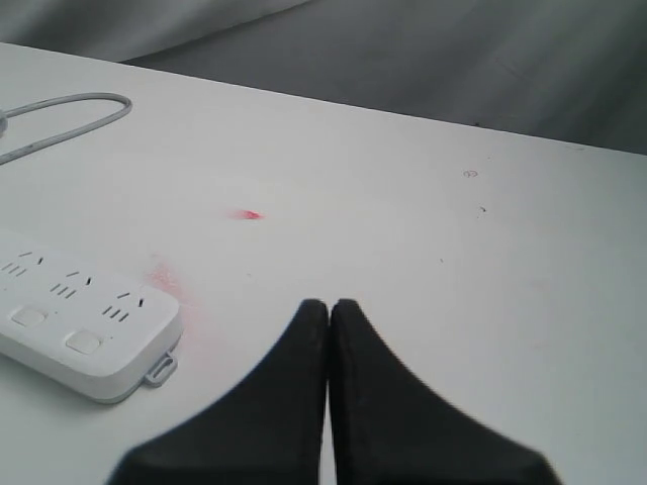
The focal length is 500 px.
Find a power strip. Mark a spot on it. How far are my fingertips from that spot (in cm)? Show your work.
Where the fingertips would meet: pixel (329, 362), depth ≈ 12.0 cm
Power strip: pixel (97, 330), depth ≈ 27.5 cm
Ahead = object depth - fingertip depth = 27.5 - 12.0 = 15.5 cm
Right of the fingertips ≈ -12.5 cm
Down from the fingertips ≈ 2.6 cm
Total distance = √(ahead² + right² + down²) = √(15.5² + (-12.5)² + 2.6²) = 20.1 cm
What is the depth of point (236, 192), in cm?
46.7
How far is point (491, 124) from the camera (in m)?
0.95
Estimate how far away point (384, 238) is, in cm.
43.0
